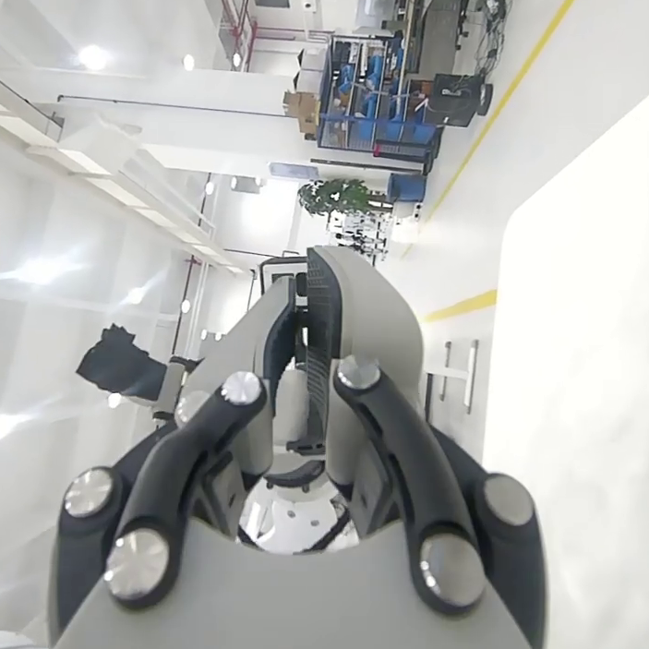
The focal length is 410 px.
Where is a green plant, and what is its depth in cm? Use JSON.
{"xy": [322, 195], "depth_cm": 596.2}
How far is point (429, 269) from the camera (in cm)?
468.1
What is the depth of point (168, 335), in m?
8.295
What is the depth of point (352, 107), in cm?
506.5
